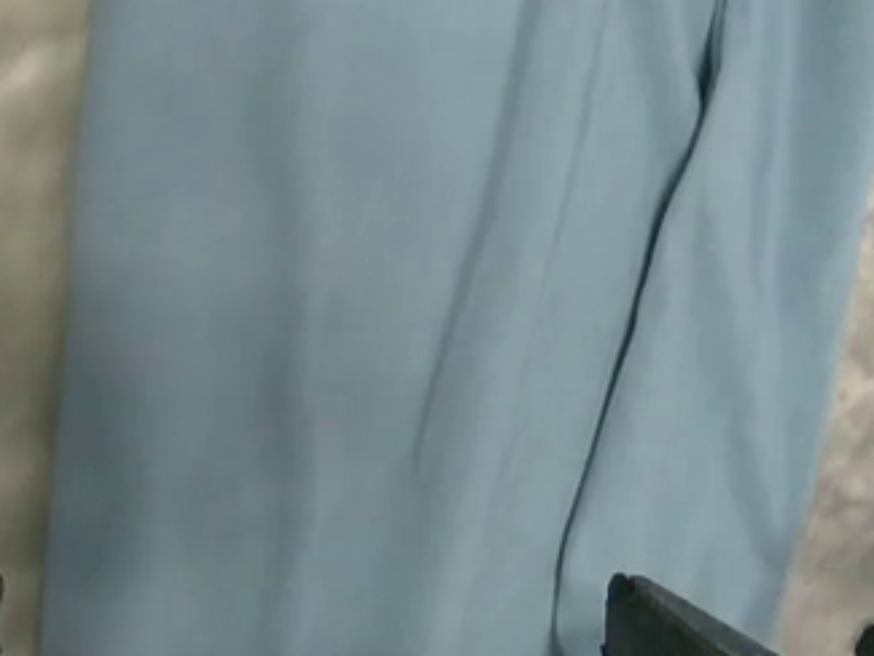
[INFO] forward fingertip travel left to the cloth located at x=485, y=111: 15.5 cm
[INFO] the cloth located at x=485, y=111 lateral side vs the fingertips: right
